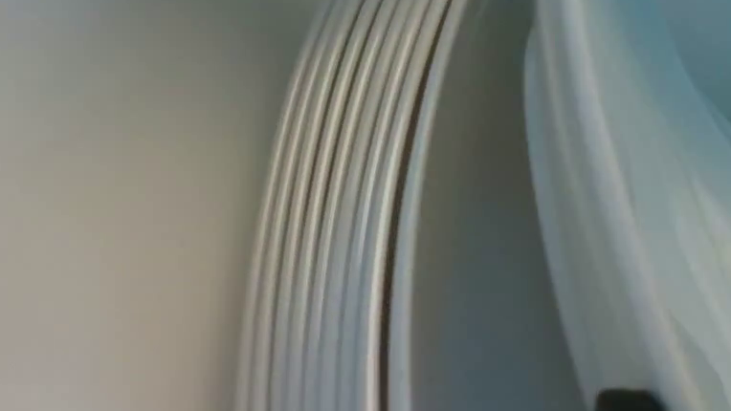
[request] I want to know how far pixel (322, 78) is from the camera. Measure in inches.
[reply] 10.4 in.
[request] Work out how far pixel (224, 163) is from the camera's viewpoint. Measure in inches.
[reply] 11.2 in.
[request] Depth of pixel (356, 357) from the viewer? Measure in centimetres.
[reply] 19.7 cm.
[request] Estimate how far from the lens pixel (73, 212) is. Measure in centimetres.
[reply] 24.6 cm.
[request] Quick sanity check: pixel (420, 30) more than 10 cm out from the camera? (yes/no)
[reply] Yes.
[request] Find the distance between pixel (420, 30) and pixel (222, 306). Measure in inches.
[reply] 4.1 in.
